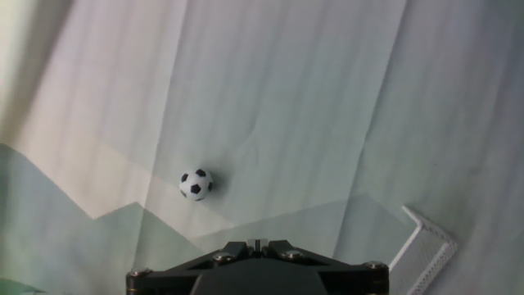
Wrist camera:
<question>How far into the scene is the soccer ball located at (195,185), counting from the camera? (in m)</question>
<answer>The soccer ball located at (195,185) sits about 0.390m away.</answer>
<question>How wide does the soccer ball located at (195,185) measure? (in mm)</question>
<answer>Approximately 36mm.</answer>
